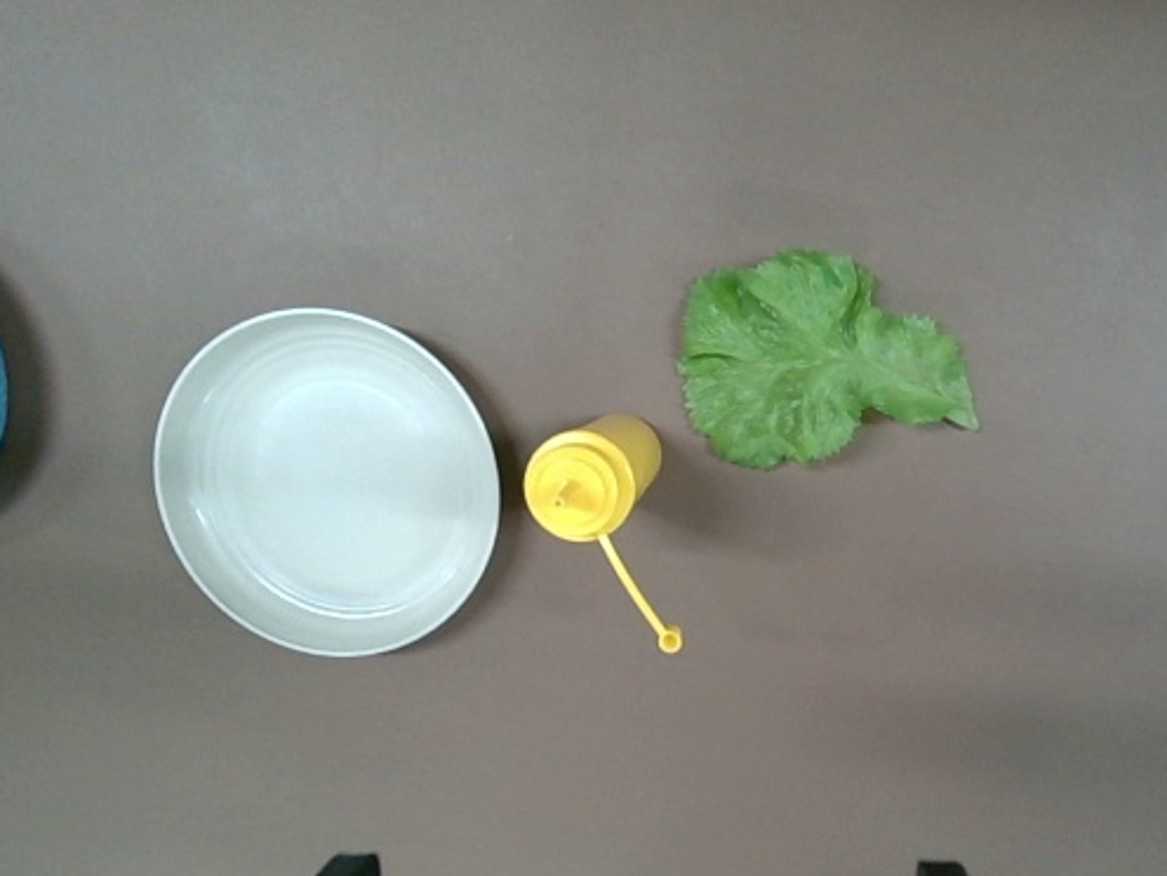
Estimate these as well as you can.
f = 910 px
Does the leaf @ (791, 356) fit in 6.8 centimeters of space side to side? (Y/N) N
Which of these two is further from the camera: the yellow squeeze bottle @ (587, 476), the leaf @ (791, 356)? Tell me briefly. The leaf is further away.
